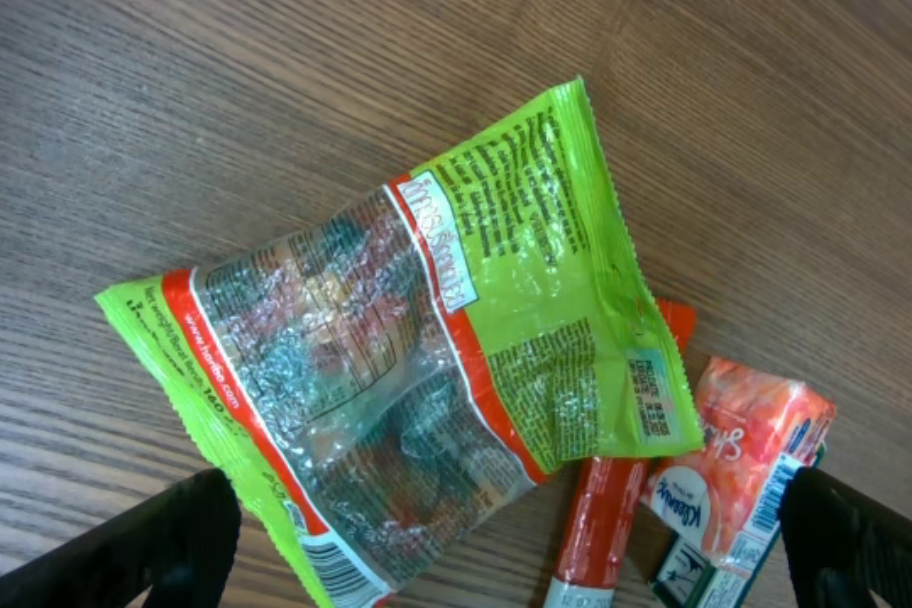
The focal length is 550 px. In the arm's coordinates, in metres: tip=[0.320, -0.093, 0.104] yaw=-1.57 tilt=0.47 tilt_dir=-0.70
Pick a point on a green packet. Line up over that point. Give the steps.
Green packet: pixel (427, 351)
Where the gripper would land: (421, 377)
Offset right in the picture ~ 0.002 m
Offset up in the picture ~ 0.009 m
Picture right, in the arm's axes = (cos(yaw), sin(yaw)) = (cos(-1.57), sin(-1.57)) = (0.001, -1.000)
Picture up, in the arm's axes = (-sin(yaw), cos(yaw)) = (1.000, 0.001)
Move = offset right * picture right + offset up * picture up = 0.002 * (0.001, -1.000) + 0.009 * (1.000, 0.001) = (0.009, -0.002) m
Target = tip + move = (0.320, -0.093) + (0.009, -0.002) = (0.329, -0.095) m
Length of the move = sqrt(0.009**2 + (-0.002)**2) = 0.009 m
Already lined up (within 0.02 m)? 0.009 < 0.02, so yes
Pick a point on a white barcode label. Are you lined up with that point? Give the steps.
White barcode label: pixel (760, 524)
Where the gripper would land: (421, 377)
Offset right in the picture ~ 0.118 m
Offset up in the picture ~ -0.055 m
Picture right, in the arm's axes = (cos(yaw), sin(yaw)) = (cos(-1.57), sin(-1.57)) = (0.001, -1.000)
Picture up, in the arm's axes = (-sin(yaw), cos(yaw)) = (1.000, 0.001)
Move = offset right * picture right + offset up * picture up = 0.118 * (0.001, -1.000) + (-0.055) * (1.000, 0.001) = (-0.055, -0.118) m
Target = tip + move = (0.320, -0.093) + (-0.055, -0.118) = (0.265, -0.211) m
Length of the move = sqrt((-0.055)**2 + (-0.118)**2) = 0.130 m
Lined up (within 0.02 m)? 0.130 >= 0.02, so no
